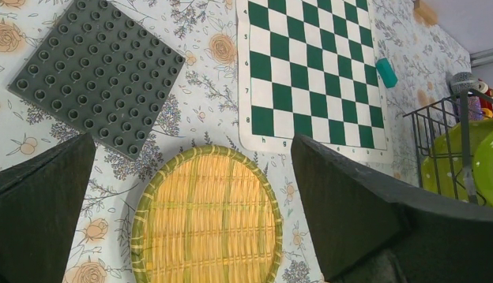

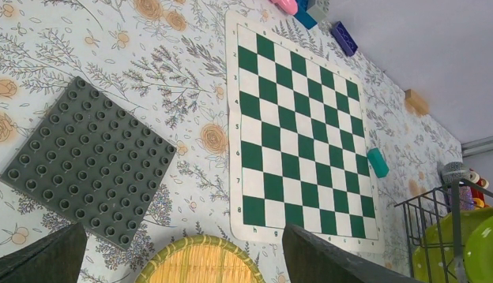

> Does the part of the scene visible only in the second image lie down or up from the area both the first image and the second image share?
up
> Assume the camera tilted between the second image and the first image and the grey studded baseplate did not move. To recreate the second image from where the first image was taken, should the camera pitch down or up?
up
